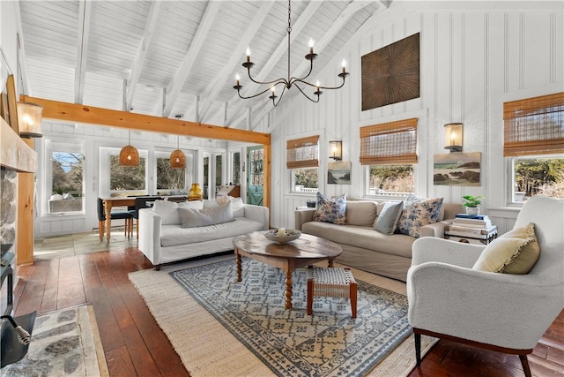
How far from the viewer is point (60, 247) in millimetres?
4691

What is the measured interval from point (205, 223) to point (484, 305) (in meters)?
3.39

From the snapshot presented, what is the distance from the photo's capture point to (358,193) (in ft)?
15.5

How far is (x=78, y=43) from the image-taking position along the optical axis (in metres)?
3.41

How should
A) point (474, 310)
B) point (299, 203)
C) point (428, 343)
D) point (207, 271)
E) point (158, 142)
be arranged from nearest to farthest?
point (474, 310), point (428, 343), point (207, 271), point (299, 203), point (158, 142)

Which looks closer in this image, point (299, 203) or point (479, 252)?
point (479, 252)

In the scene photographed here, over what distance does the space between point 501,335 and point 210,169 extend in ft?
25.9

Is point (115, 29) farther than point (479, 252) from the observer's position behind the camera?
Yes

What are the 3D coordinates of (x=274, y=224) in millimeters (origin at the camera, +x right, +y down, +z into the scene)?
(-176, 847, 6484)

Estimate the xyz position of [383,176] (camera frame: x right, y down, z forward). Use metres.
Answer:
(1.66, -0.20, 4.51)

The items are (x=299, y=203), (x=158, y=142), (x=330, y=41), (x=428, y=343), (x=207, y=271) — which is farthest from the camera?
(x=158, y=142)

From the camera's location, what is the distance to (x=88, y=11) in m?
3.11

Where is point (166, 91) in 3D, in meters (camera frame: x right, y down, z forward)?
(-2.09, -1.76, 5.03)

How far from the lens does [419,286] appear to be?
5.41ft

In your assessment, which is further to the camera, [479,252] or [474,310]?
[479,252]

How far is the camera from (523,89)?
310 centimetres

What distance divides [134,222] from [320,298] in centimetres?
609

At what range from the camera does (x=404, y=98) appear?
4137 millimetres

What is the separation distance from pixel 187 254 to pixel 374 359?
2662 mm

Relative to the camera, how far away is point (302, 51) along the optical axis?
4.88 meters

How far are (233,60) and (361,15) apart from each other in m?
2.25

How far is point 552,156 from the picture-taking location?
9.95 ft

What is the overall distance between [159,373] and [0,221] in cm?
158
